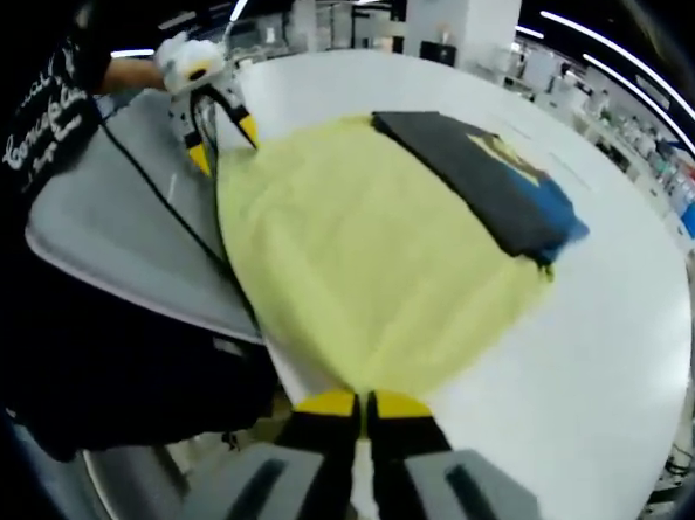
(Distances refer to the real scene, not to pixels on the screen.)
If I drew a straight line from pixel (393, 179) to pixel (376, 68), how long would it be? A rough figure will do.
744mm
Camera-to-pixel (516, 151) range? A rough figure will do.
319mm
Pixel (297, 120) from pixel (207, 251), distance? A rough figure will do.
282mm
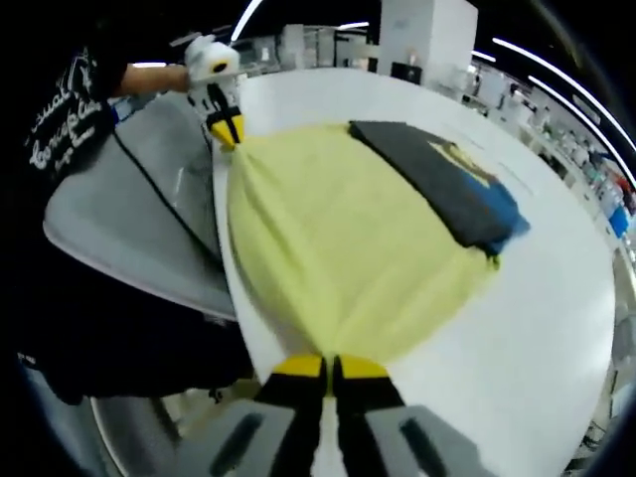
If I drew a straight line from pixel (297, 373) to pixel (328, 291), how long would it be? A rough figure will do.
64mm
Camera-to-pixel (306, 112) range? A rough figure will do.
392mm
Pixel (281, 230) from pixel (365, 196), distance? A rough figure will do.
92mm
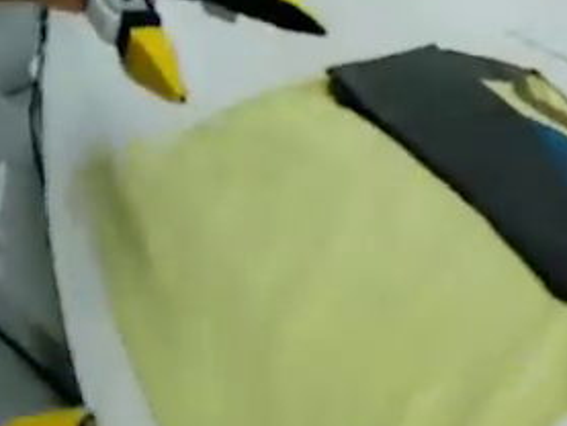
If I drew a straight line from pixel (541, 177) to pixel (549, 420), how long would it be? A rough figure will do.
180mm
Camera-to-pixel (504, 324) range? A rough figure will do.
198mm
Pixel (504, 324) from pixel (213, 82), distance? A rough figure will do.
367mm
